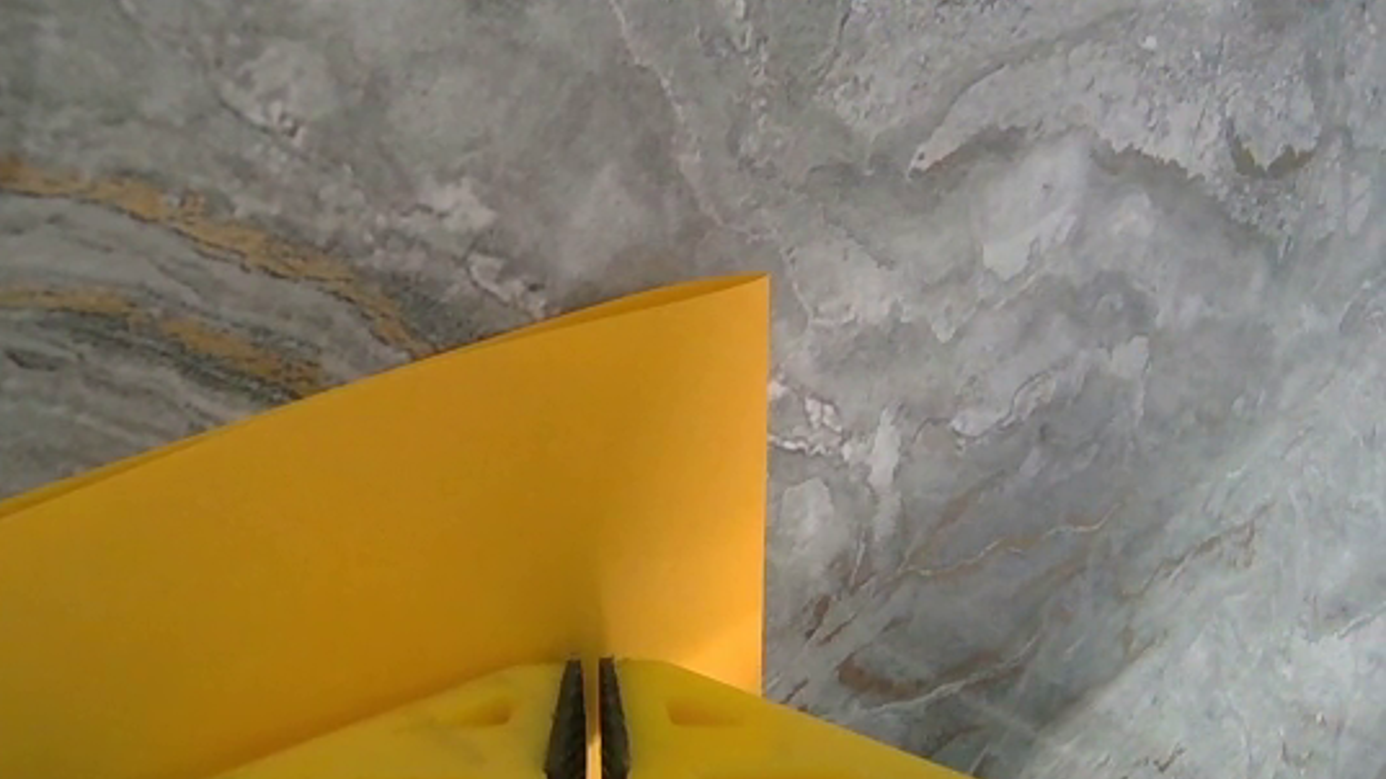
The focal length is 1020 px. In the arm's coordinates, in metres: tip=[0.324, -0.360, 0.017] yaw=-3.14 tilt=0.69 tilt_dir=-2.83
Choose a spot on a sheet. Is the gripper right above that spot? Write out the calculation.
Sheet: at (383, 540)
Where the gripper would land: (571, 703)
Gap right in the picture ≈ -0.019 m
Gap up in the picture ≈ 0.023 m
Picture right, in the arm's axes = (cos(yaw), sin(yaw)) = (cos(-3.14), sin(-3.14)) = (-1.000, -0.002)
Picture up, in the arm's axes = (-sin(yaw), cos(yaw)) = (0.002, -1.000)
Move = gap right · picture right + gap up · picture up = -0.019 · (-1.000, -0.002) + 0.023 · (0.002, -1.000) = (0.019, -0.023) m
Goal = tip + move = (0.324, -0.360) + (0.019, -0.023) = (0.343, -0.383) m
Distance to move = √(0.019² + (-0.023)²) = 0.030 m
Lined up (within 0.02 m)? 0.030 ≥ 0.02, so no
